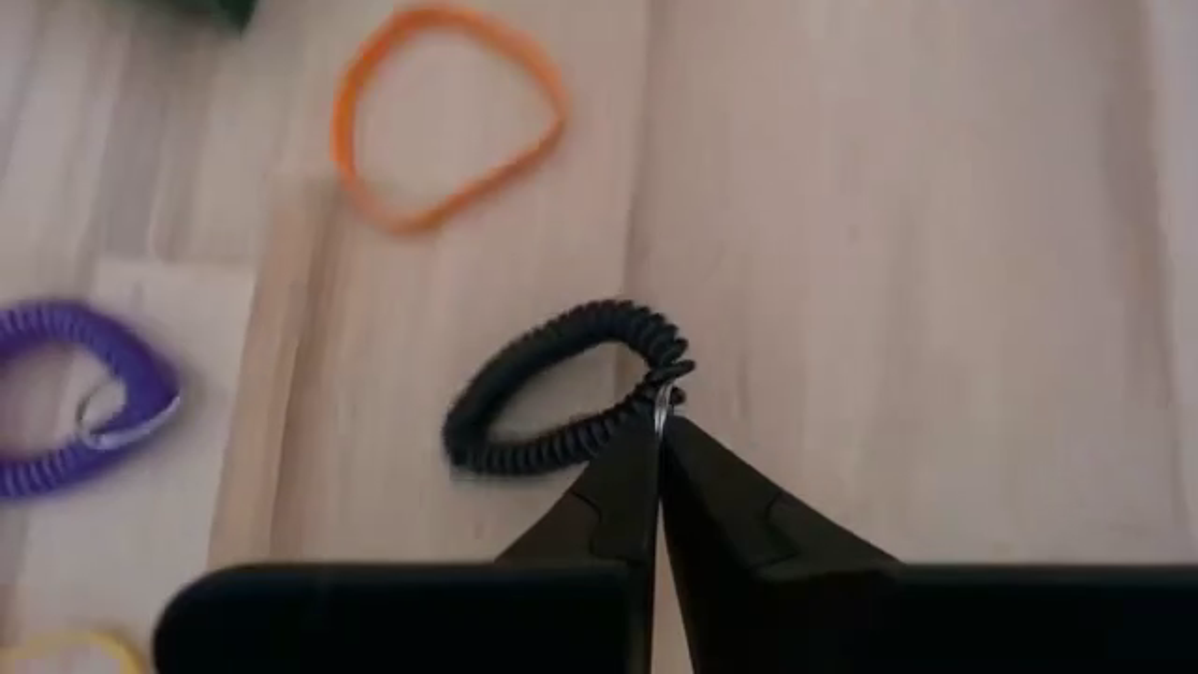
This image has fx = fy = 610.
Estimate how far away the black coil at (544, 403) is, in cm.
13.9
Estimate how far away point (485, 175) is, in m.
0.15
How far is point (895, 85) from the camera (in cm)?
15.9
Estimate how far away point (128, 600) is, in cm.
13.8
